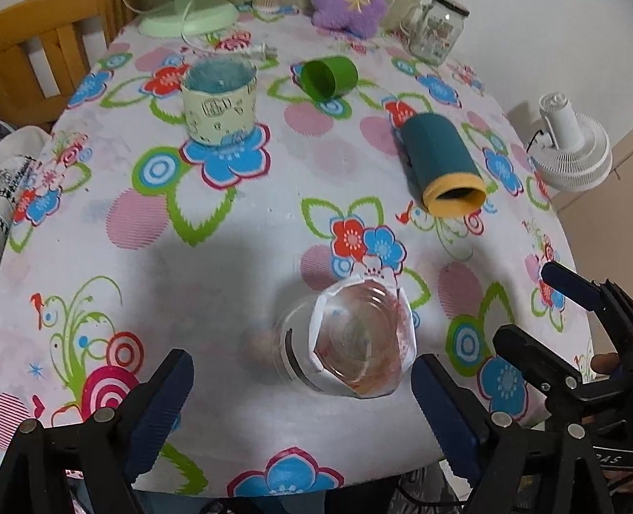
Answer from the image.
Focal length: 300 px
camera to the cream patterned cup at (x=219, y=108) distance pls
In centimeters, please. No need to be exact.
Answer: 21 cm
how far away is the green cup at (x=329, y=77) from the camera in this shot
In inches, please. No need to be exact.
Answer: 12 in
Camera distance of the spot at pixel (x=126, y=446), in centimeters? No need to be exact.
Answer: 6 cm
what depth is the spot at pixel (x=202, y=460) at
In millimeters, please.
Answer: 154 mm
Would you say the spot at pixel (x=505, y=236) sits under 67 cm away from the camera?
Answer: Yes
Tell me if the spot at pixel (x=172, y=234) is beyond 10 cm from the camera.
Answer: Yes
